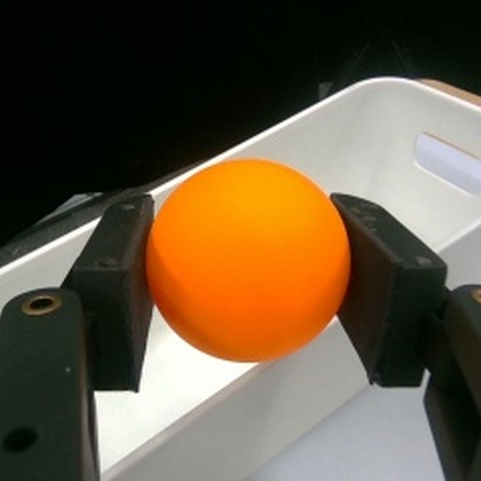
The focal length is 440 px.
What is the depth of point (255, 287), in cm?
7.8
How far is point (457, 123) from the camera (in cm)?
20.1
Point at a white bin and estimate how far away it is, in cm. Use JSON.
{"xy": [395, 145], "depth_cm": 23.7}
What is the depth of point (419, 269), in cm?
7.3
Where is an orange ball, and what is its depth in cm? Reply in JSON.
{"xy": [249, 257], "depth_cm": 7.8}
